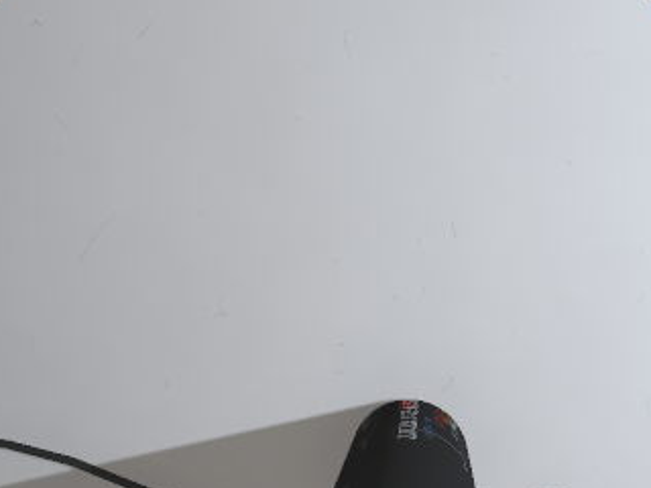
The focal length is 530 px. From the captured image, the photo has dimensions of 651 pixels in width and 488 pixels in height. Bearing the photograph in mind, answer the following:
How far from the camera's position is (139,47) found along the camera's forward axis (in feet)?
0.853

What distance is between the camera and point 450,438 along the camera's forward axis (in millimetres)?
193

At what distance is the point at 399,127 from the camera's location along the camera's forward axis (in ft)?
0.780

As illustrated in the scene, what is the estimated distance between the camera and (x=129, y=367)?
25.9 centimetres

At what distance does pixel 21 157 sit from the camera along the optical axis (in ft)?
0.886

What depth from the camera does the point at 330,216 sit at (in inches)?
9.54

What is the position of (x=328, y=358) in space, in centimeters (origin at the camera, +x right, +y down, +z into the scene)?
(0.2, 5.4, 24.1)

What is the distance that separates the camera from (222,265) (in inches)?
9.89

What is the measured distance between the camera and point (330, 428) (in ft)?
0.787

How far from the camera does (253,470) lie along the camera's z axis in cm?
24.6
